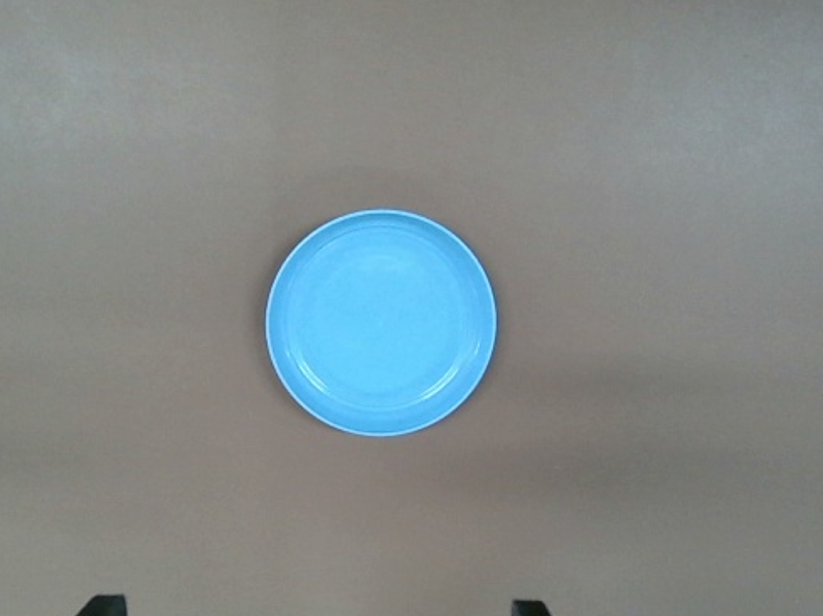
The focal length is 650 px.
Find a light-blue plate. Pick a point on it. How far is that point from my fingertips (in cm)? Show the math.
Where the fingertips would meet: at (324, 611), depth ≈ 16.4 cm
Light-blue plate: at (381, 308), depth ≈ 57.9 cm
Forward = object depth - fingertip depth = 57.9 - 16.4 = 41.5 cm
Right of the fingertips ≈ 2.3 cm
Down from the fingertips ≈ -11.8 cm
Straight-line distance = √(forward² + right² + down²) = √(41.5² + 2.3² + (-11.8)²) = 43.2 cm
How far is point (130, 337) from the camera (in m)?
0.583
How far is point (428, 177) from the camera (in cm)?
55.4
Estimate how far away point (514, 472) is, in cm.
62.2
